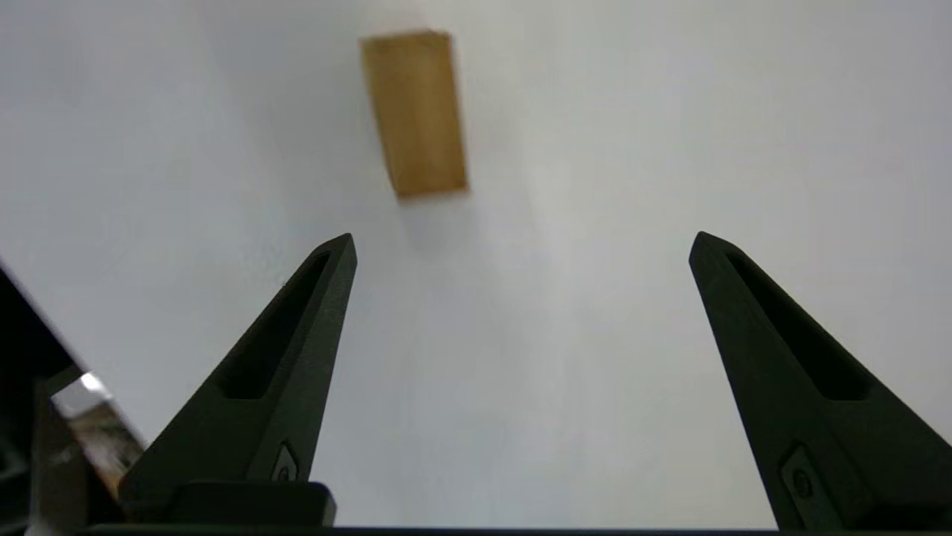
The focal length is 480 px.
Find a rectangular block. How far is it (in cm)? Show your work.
Position in the image: (415, 112)
Opposite edges: (404, 32), (424, 196)
Span in the image = √((424 − 404)² + (196 − 32)²) = 165 px
Actual span ≈ 6.3 cm
Distance from the camera = focal length × actual span / span in the image = 480 × 6.3 / 165 = 18.3 cm
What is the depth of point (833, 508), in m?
0.07
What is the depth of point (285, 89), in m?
0.22
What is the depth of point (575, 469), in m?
0.32
